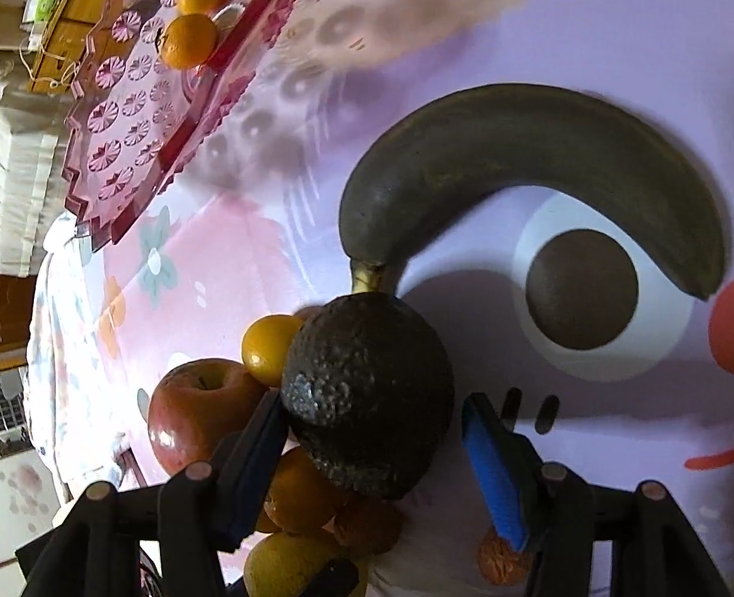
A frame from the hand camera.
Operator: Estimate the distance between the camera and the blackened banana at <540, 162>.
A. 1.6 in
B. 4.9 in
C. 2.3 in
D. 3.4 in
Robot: D
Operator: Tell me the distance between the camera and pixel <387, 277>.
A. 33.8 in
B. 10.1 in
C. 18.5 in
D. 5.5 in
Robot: D
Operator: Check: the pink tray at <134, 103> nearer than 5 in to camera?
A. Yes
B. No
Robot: B
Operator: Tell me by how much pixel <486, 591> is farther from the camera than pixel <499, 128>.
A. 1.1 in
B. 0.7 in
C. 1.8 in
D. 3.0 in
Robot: C
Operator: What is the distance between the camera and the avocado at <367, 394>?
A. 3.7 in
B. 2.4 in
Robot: A
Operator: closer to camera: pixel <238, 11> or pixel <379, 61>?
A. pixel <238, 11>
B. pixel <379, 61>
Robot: B
